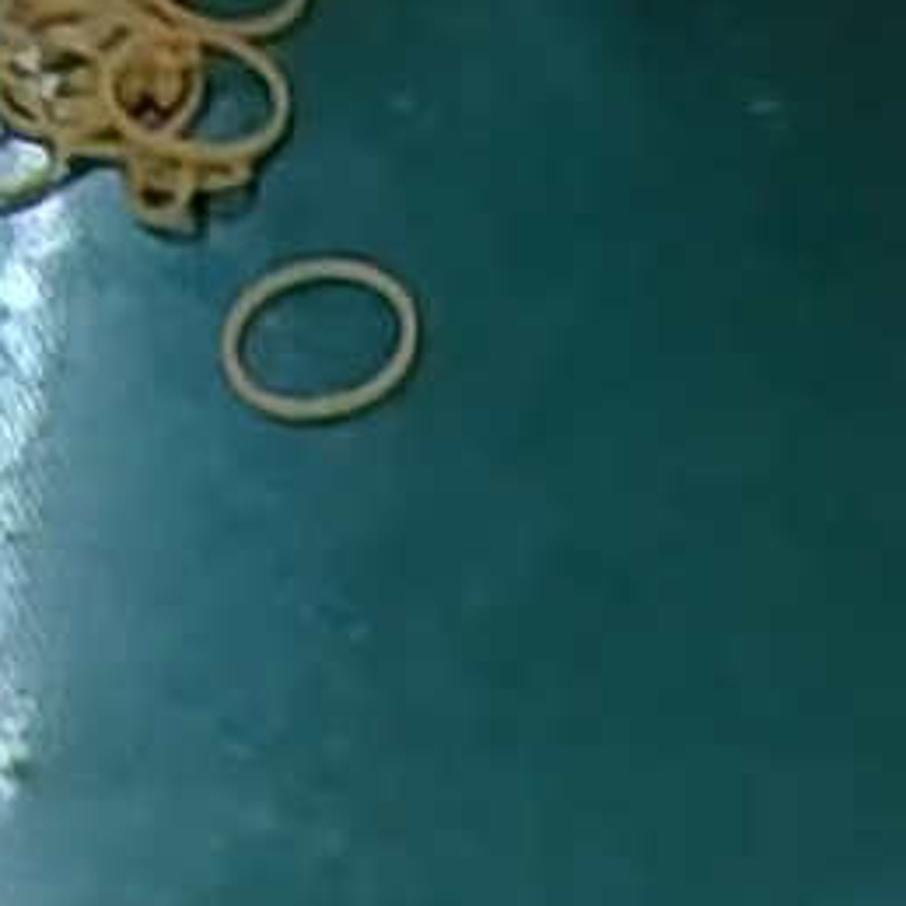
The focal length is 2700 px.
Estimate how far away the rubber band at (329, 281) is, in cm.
39.9
